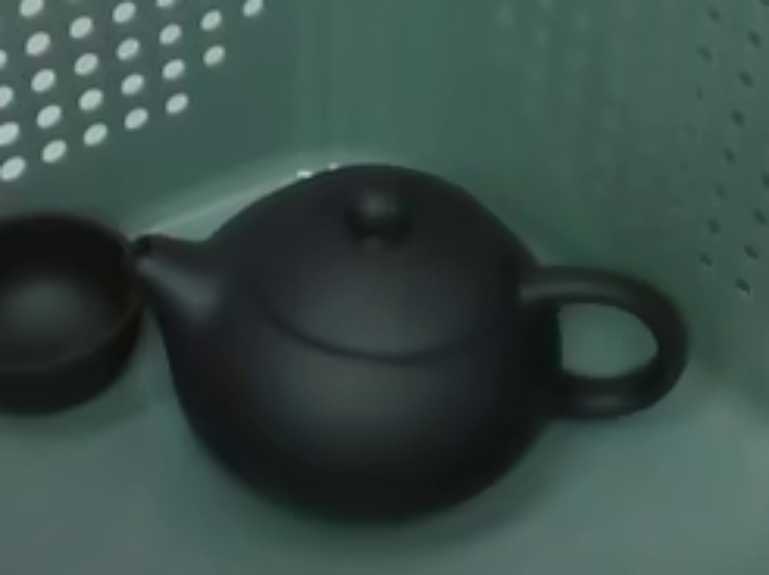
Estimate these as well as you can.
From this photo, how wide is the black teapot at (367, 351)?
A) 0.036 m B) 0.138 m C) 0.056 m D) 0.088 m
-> D)
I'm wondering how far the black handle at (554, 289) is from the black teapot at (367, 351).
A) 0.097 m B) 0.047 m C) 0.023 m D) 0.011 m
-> B)
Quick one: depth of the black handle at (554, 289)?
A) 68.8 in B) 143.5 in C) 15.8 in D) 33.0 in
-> C)
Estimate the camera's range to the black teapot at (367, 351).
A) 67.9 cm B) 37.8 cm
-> B)
